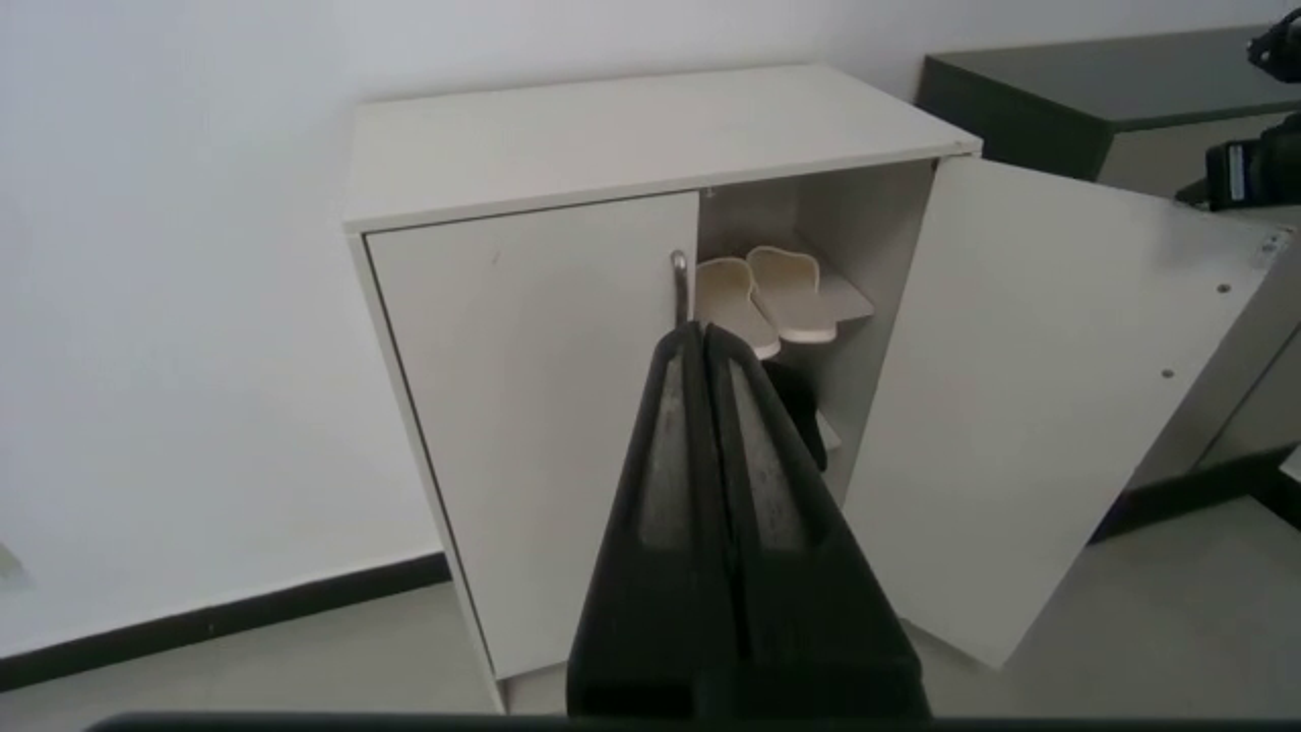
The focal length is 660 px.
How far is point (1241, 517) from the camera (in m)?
1.197
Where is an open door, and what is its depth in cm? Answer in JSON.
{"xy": [1058, 387], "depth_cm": 57.5}
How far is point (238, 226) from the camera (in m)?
0.639
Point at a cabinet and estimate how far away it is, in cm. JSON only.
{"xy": [608, 133], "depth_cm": 52.1}
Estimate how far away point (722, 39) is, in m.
0.675
